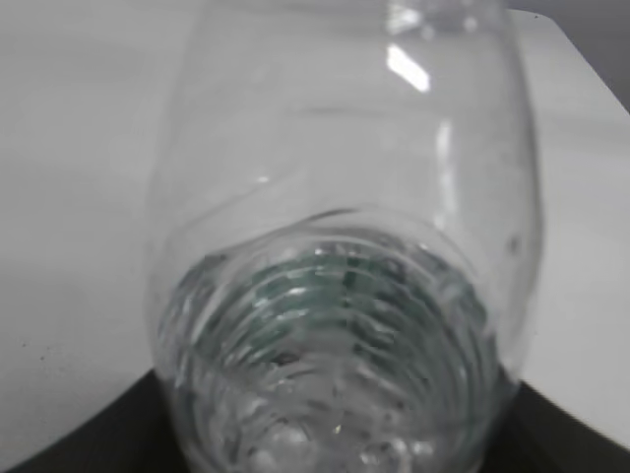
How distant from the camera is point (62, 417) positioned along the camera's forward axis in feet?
0.457

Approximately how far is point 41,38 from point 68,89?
6.8cm

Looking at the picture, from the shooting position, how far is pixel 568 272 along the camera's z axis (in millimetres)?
198

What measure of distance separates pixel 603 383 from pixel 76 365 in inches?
6.71

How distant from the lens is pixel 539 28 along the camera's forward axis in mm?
388

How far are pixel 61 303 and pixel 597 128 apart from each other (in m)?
0.285

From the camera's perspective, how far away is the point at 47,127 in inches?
9.35

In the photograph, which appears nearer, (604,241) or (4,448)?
(4,448)

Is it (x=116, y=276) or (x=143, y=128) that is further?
(x=143, y=128)

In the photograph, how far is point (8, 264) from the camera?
0.579 ft

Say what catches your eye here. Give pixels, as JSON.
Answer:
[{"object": "bottle", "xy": [345, 296]}]

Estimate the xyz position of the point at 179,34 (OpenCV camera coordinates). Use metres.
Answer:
(-0.090, -0.124, 0.325)

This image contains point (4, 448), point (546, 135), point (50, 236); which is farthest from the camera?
point (546, 135)

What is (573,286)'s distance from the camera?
19.2 centimetres

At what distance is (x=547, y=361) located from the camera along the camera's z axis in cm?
16.7

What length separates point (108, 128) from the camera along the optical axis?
0.792ft

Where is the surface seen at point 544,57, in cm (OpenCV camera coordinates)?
(16.3, -11.5, 34.6)
